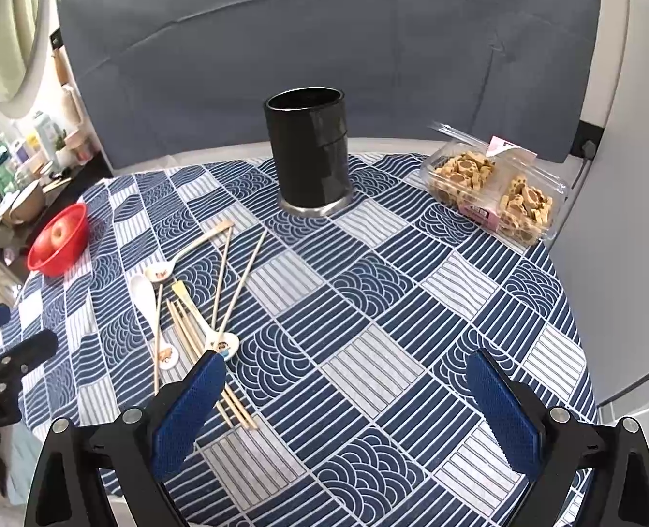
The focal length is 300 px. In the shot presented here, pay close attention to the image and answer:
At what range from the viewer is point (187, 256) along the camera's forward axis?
40.0 centimetres

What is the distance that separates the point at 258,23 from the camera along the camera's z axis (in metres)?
0.391

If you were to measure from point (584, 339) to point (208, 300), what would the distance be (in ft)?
2.581

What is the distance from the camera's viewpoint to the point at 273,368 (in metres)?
0.284

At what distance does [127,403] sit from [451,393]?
352 mm

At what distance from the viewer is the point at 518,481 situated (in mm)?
173

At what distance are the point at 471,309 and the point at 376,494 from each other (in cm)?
21.7

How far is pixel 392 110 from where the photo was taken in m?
0.502

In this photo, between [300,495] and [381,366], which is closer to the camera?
[300,495]

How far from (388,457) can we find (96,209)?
0.712 m

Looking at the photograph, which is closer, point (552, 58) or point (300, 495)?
point (300, 495)

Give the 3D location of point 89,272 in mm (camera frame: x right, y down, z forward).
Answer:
(-415, 13, 404)

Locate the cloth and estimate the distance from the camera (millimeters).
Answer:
[392, 335], 294 millimeters

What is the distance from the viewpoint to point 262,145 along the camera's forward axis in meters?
0.597

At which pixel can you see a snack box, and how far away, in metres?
(494,190), 0.380 metres

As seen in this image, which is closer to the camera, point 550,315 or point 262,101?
point 550,315

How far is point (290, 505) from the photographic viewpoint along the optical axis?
0.632 feet

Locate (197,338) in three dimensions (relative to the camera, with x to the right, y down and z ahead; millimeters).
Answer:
(-145, 83, 308)

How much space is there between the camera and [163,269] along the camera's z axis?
1.261 ft
